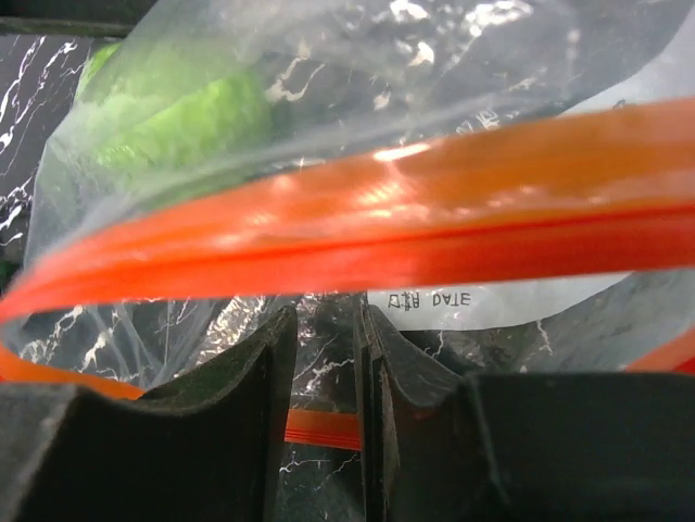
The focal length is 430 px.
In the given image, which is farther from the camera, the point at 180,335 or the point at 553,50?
the point at 180,335

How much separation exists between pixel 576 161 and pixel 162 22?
0.557ft

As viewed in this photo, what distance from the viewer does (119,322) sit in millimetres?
230

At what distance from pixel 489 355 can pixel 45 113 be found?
38.1 cm

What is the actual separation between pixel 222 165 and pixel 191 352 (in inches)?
3.50

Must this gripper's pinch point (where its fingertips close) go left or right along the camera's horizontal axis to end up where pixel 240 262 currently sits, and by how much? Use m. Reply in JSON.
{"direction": "left", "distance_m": 0.033}

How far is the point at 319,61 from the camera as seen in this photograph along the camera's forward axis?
189 millimetres

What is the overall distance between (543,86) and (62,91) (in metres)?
0.351

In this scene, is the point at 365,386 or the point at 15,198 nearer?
the point at 365,386

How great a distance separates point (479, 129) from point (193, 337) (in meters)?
0.151

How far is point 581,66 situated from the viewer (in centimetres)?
13.4

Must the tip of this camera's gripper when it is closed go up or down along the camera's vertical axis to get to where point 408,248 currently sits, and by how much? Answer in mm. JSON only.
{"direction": "up", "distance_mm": 22}

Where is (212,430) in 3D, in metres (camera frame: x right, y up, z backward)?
(-0.016, -0.020, -0.051)

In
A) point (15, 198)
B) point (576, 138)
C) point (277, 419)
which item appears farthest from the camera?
point (15, 198)

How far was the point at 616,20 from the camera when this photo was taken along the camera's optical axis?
0.430 ft

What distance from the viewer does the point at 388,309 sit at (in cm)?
14.9

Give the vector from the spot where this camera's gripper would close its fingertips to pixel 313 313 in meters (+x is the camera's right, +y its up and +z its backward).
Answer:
(-0.006, -0.002, -0.018)

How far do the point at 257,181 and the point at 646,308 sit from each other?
146mm

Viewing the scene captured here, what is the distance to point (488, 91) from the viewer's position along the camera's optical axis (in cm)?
14.9

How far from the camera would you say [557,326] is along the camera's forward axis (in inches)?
4.84

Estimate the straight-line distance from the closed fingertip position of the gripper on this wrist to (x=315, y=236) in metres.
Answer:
0.027

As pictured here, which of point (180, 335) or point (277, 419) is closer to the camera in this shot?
point (277, 419)

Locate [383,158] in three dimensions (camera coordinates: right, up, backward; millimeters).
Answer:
(13, 39, -155)

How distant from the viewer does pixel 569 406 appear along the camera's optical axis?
0.033 meters

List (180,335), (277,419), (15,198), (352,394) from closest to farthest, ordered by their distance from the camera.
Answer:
1. (277,419)
2. (352,394)
3. (180,335)
4. (15,198)

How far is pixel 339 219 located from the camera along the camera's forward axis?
15.1 cm

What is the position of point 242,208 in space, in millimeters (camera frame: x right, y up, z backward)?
(-43, 23, -174)
